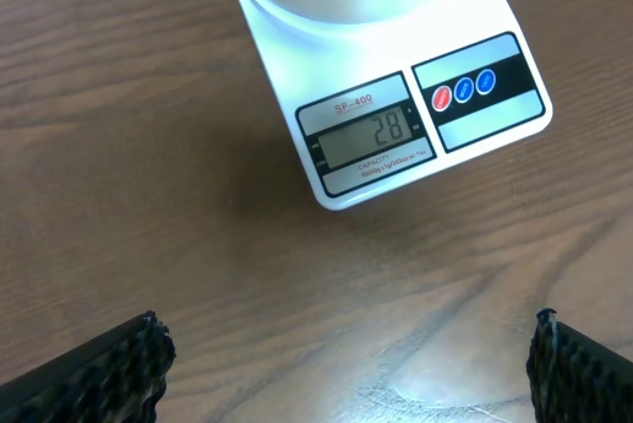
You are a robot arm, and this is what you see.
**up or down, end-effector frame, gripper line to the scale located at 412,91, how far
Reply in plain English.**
Target offset 0.029 metres up.

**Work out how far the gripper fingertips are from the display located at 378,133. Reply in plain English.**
About 0.152 metres.

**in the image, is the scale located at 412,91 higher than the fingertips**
Yes.

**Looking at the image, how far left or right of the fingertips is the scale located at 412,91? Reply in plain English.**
Probably 0.036 metres to the right.

